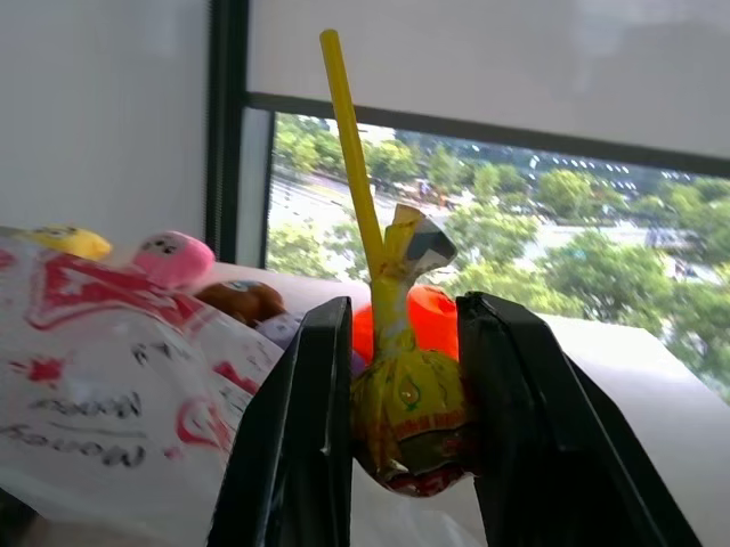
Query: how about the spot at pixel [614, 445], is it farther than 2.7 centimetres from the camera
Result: yes
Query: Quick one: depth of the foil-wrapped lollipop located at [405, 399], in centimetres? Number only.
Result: 7.7
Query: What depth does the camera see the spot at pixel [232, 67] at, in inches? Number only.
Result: 31.3
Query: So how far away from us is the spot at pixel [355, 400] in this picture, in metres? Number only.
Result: 0.080
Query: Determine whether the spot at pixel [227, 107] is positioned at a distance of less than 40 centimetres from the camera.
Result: no
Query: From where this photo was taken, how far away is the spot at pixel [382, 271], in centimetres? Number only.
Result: 10.3
